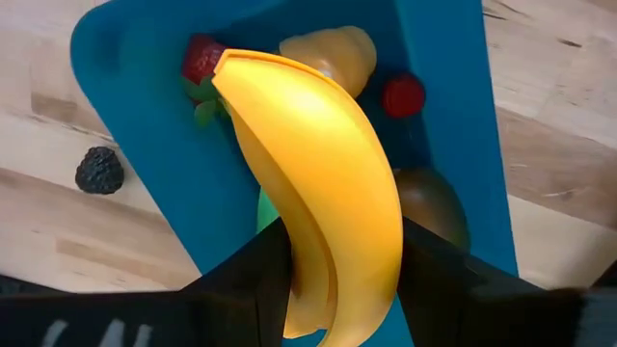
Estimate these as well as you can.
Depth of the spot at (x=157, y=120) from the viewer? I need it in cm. roughly 12.7 cm
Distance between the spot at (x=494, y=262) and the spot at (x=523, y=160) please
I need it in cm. roughly 8.0 cm
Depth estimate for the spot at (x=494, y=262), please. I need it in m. roughly 0.129 m
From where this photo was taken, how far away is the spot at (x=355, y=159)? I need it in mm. roughly 73 mm
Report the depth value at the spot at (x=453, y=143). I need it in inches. roughly 6.7 in
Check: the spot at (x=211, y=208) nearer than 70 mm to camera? no
